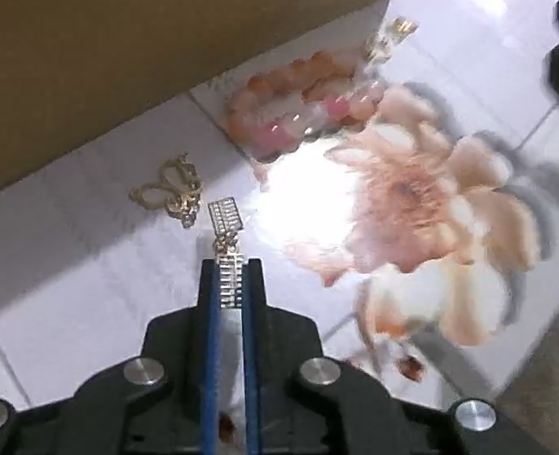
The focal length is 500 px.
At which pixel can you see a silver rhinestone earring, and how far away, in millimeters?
(227,238), 153 millimeters

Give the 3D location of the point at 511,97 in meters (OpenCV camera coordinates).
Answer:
(0.106, -0.055, 0.203)

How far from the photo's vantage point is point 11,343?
0.415 feet

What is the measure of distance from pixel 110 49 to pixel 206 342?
0.286ft

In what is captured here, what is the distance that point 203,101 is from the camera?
174mm

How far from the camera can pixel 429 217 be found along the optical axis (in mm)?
170

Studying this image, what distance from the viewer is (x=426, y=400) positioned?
0.14 metres

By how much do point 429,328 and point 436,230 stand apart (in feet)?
0.12

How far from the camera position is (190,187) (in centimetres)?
15.9

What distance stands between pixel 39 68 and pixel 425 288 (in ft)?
0.43

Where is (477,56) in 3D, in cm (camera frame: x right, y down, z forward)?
(9.5, -7.6, 21.1)

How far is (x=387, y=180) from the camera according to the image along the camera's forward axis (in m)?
0.17

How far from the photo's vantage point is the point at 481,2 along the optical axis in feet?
0.74

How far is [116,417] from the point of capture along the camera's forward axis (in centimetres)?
7.2

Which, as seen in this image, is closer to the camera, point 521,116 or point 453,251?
point 453,251

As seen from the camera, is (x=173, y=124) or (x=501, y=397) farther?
(x=173, y=124)

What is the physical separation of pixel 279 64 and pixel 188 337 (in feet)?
0.42

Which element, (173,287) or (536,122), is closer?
(173,287)

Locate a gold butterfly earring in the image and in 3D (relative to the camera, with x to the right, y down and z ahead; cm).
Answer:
(168, 189), at (-3.5, -1.2, 15.7)
